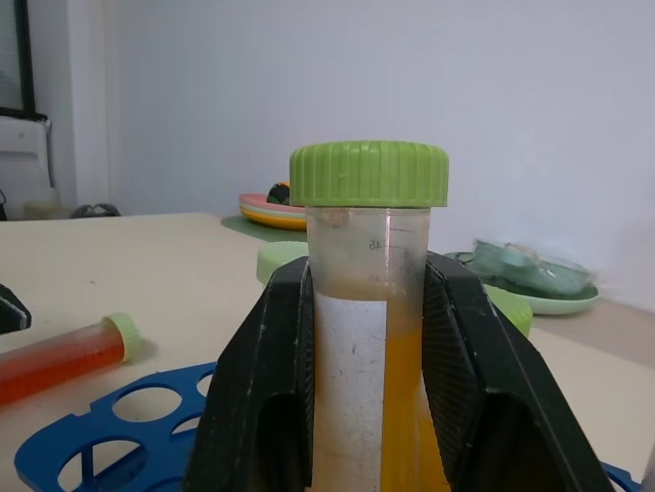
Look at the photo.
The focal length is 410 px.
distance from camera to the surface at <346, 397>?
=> ~3 inches
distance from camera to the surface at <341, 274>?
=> ~3 inches
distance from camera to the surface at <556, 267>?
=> ~18 inches
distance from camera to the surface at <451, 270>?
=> ~3 inches
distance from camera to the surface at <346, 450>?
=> ~3 inches
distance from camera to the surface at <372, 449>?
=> ~3 inches
